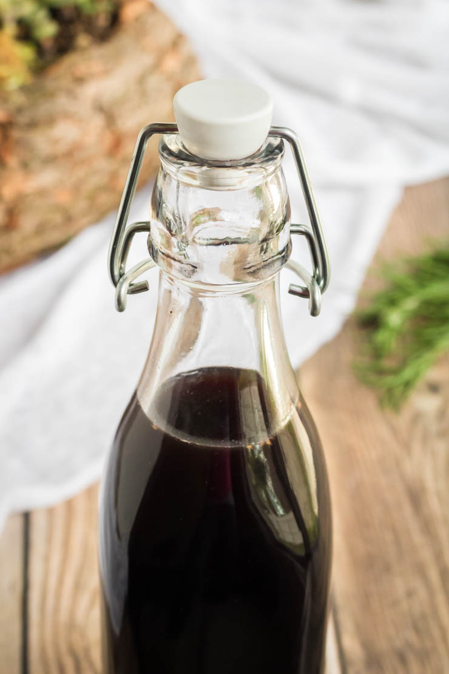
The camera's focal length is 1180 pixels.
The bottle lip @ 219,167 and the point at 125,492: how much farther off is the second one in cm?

About 6.3 cm further away.

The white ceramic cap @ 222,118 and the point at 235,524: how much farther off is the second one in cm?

About 5.9 cm further away.

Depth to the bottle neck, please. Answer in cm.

That's 29.6 cm.

